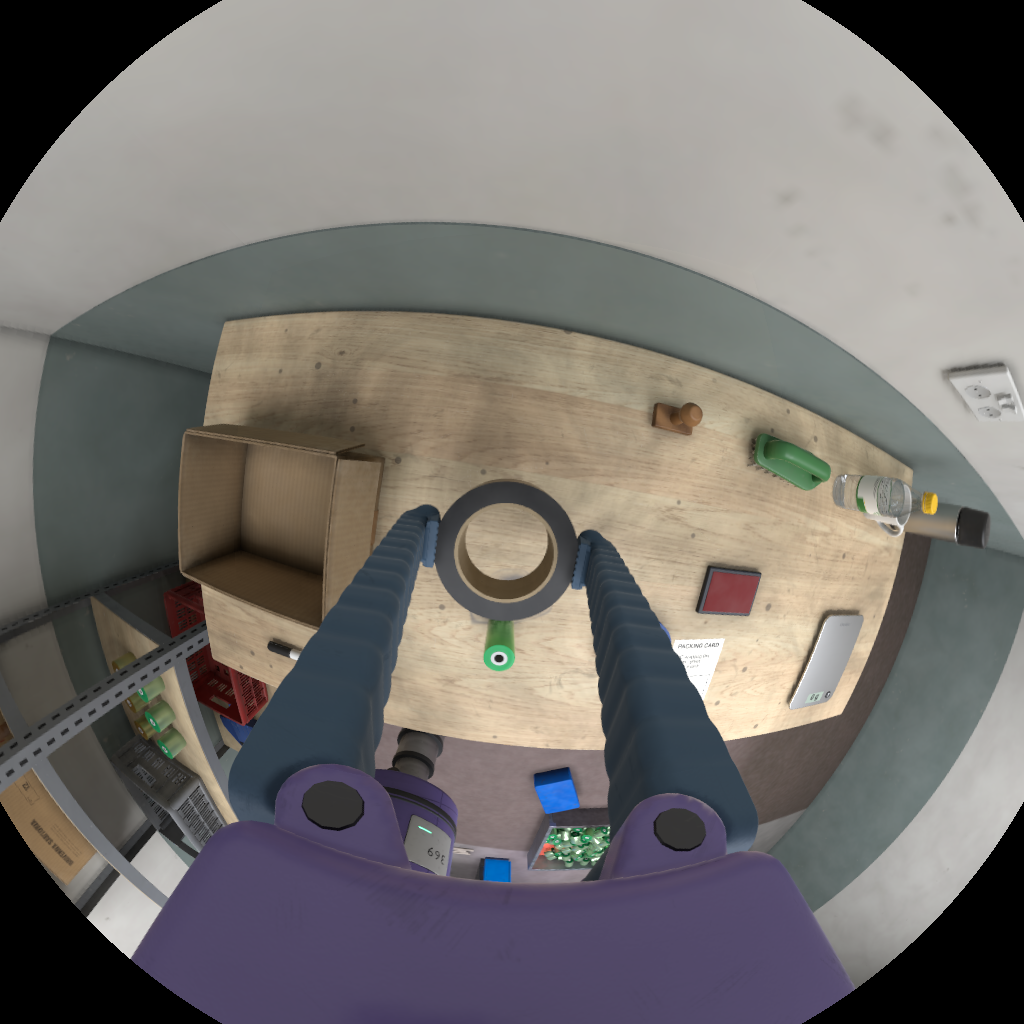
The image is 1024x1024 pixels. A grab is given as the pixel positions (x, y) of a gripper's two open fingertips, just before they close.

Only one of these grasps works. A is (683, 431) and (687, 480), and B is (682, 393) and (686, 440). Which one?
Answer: B

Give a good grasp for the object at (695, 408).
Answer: [[676, 398], [687, 436]]

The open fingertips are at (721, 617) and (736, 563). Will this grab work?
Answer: Yes

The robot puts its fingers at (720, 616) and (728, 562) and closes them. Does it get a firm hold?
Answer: Yes

